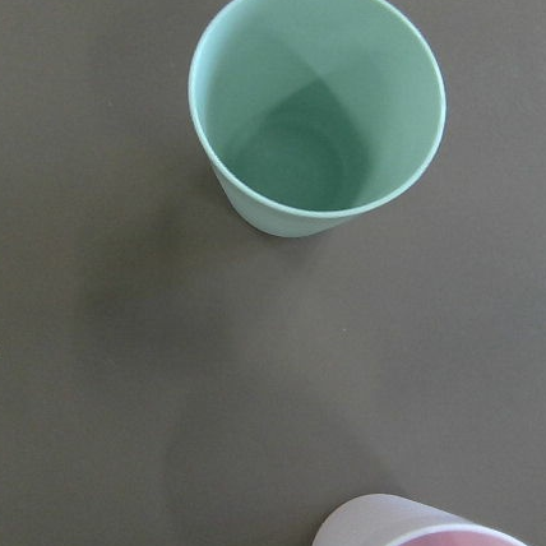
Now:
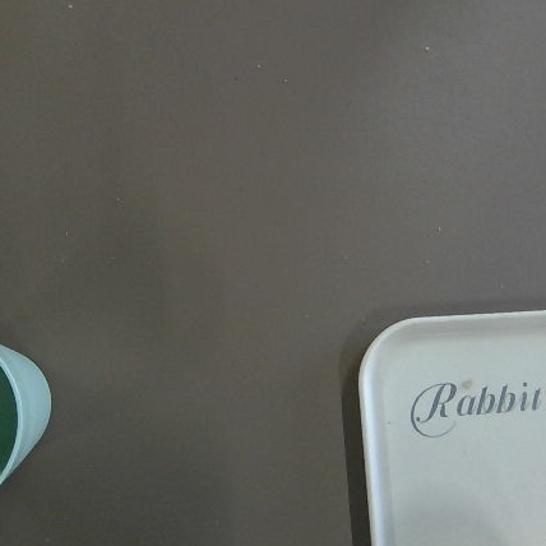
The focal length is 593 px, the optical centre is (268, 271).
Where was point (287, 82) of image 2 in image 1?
out of view
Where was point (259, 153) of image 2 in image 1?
out of view
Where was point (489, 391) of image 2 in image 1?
out of view
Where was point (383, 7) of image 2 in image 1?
out of view
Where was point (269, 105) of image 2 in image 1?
out of view
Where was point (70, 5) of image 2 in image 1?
out of view
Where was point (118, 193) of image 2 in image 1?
out of view
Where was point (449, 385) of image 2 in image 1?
out of view
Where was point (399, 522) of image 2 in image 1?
out of view
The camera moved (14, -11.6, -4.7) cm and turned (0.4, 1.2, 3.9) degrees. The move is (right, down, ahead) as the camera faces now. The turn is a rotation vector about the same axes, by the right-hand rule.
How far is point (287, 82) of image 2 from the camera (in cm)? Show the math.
Match in image 1: out of view, so can't triangulate
Depth ≈ 33.8 cm
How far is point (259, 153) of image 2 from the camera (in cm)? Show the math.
Match in image 1: out of view, so can't triangulate
Depth ≈ 33.1 cm
